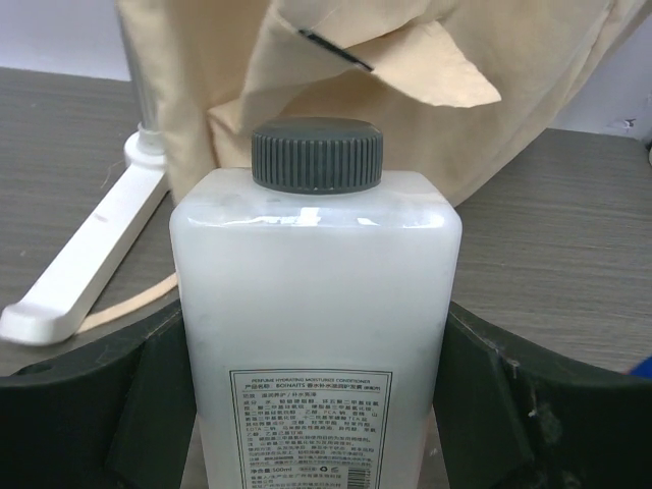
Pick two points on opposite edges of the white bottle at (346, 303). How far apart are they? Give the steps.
Real size ~ 6.6 cm
Endpoints: (182, 303), (447, 303)
Size in pixels = 447 - 182 = 265 px
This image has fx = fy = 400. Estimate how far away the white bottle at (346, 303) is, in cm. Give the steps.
Distance = focal length * real size / size in pixels = 400 * 6.6 / 265 = 10.0 cm
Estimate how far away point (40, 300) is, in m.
0.23
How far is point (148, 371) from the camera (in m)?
0.09
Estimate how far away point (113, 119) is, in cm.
40.5
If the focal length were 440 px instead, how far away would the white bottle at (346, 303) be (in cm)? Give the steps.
Distance = focal length * real size / size in pixels = 440 * 6.6 / 265 = 11.0 cm
